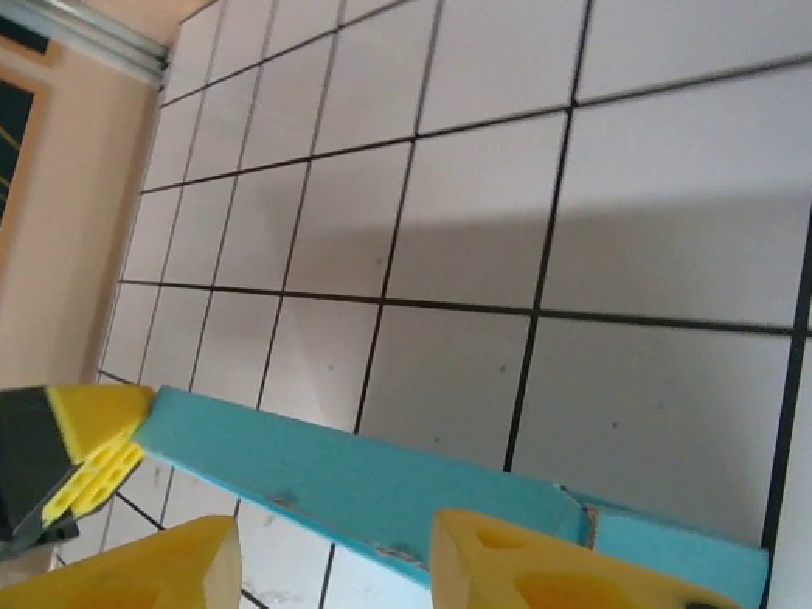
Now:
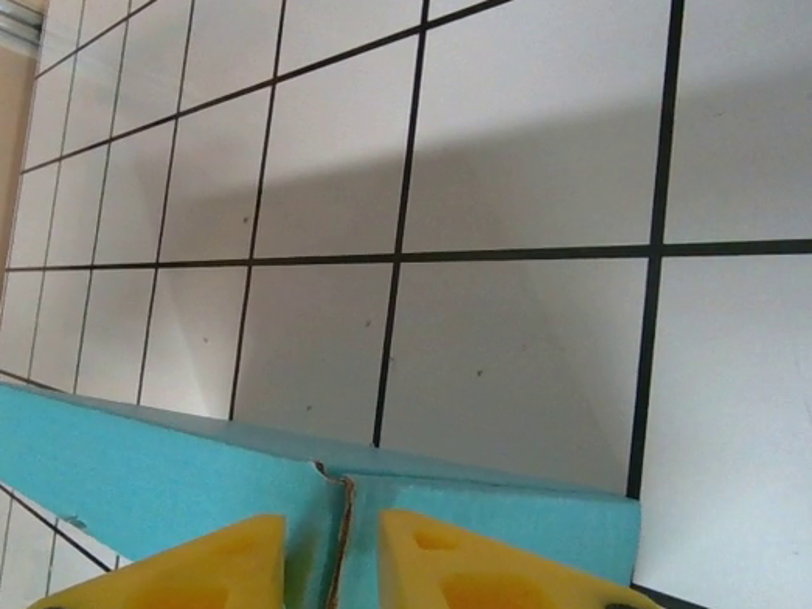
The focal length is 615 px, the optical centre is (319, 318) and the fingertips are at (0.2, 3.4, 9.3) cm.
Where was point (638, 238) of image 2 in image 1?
[781, 318]
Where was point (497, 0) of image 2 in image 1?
[648, 91]
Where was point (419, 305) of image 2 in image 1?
[556, 357]
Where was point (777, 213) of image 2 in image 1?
out of view
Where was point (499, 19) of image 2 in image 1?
[649, 107]
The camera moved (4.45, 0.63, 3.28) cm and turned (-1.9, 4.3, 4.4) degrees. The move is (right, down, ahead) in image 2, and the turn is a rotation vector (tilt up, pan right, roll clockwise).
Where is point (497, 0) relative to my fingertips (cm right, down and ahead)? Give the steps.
Same point in image 1: (648, 91)
Lens distortion: small
Corrected for the turn = (648, 91) rotated by (1.9, -4.3, -4.4) degrees = (576, 54)
Disparity in x = 576 − 497 = 79 px
Pixels from centre = 576 − 319 = 257 px
Depth = (focal length × move right − pixels from centre × move ahead) ÷ disparity = (615 × 4.45 − 257 × 3.28) ÷ 79 = (2736.75 − 842.96) ÷ 79 = 1893.79 ÷ 79 = 24.0 cm
Right of the camera ≈ 7.1 cm
Down from the camera ≈ -12.5 cm
From the fingertips = (right, down, depth) − fingertips = (7.1, -12.5, 24.0) − (0.2, 3.4, 9.3) = (6.9, -15.9, 14.7) cm
If I closed now, would that point be between the fingertips? no
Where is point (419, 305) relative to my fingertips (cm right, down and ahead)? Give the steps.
Same point in image 1: (556, 357)
Lens distortion: small
Corrected for the turn = (556, 357) rotated by (1.9, -4.3, -4.4) degrees = (506, 320)
Disparity in x = 506 − 419 = 87 px
Pixels from centre = 506 − 319 = 187 px
Depth = (focal length × move right − pixels from centre × move ahead) ÷ disparity = (615 × 4.45 − 187 × 3.28) ÷ 87 = (2736.75 − 613.36) ÷ 87 = 2123.39 ÷ 87 = 24.4 cm
Right of the camera = (x − centre x) × depth ÷ focal length = (419 − 319) × 24.4 ÷ 615 = 4.0 cm
Down from the camera = (y − centre y) × depth ÷ focal length = (305 − 318) × 24.4 ÷ 615 = -0.5 cm
From the fingertips = (right, down, depth) − fingertips = (4.0, -0.5, 24.4) − (0.2, 3.4, 9.3) = (3.8, -3.9, 15.1) cm
If I closed now, would that point be between the fingertips? no
